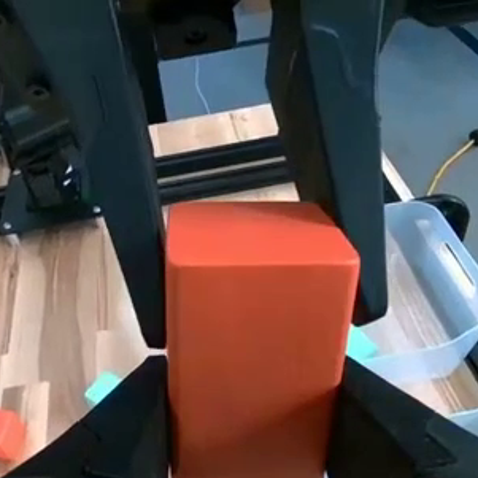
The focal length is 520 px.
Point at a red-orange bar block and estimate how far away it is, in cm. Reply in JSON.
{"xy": [262, 270], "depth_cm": 7.9}
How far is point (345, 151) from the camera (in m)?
0.106
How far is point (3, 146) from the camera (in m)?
0.546
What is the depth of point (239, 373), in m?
0.087
